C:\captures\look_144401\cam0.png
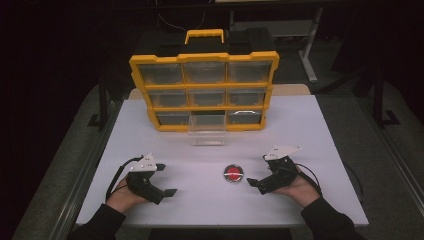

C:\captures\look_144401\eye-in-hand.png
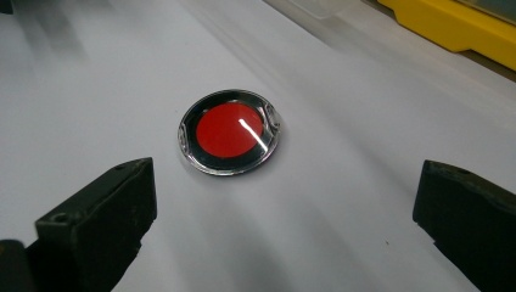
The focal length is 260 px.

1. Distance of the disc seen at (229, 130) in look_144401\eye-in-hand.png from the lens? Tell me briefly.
Approximately 159 mm.
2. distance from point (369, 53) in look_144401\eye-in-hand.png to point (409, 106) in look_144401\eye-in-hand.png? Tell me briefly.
About 55 mm.
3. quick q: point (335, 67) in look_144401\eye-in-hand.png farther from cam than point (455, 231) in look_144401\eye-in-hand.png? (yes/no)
yes
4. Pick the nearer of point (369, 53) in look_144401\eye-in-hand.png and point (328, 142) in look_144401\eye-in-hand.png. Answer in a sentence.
Point (328, 142) in look_144401\eye-in-hand.png is nearer the lens.
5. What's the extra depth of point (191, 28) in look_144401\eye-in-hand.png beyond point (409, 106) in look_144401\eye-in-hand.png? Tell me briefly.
59 mm, approximately.
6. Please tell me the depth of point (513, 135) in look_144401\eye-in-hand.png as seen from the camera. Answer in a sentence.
Point (513, 135) in look_144401\eye-in-hand.png sits about 156 mm away.
